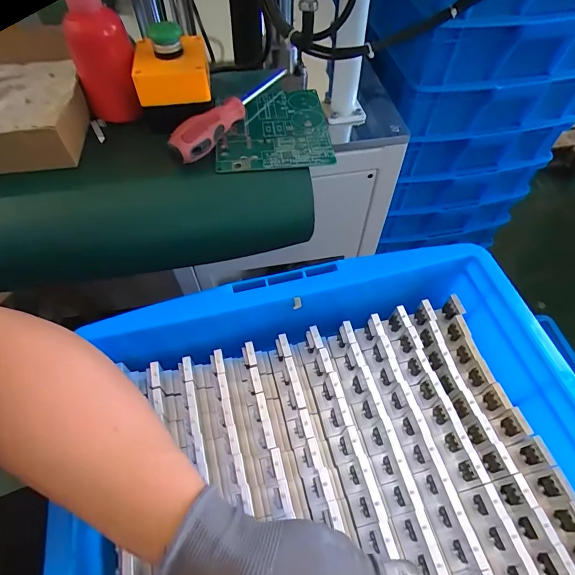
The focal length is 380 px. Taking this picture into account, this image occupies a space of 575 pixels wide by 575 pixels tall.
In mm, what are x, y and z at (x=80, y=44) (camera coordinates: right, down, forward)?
(-202, -236, 373)

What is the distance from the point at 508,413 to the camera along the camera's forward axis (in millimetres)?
350

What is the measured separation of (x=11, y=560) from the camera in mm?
504

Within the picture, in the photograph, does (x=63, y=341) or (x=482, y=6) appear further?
(x=482, y=6)

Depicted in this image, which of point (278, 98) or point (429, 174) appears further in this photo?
point (429, 174)

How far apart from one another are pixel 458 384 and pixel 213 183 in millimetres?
308

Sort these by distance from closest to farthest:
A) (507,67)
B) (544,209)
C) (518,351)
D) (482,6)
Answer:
(518,351) < (482,6) < (507,67) < (544,209)

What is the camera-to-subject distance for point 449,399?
353mm

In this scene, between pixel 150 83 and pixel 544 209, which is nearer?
pixel 150 83

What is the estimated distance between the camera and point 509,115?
2.672 feet

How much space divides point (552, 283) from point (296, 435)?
1.599 metres

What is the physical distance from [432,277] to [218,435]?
0.891 ft

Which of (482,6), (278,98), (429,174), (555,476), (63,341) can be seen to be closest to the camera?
(63,341)

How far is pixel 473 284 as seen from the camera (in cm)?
40.7

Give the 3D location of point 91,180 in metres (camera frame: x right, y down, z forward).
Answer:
(-0.197, -0.107, 0.386)

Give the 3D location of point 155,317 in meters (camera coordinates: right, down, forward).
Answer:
(-0.123, 0.028, 0.357)

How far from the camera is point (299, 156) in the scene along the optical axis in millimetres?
396

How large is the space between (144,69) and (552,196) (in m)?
1.866

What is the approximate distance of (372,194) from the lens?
0.677 m

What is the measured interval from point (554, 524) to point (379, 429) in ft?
0.521

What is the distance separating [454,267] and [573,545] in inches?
10.03

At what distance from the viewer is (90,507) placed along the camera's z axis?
0.781ft

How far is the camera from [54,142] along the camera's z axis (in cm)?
35.6
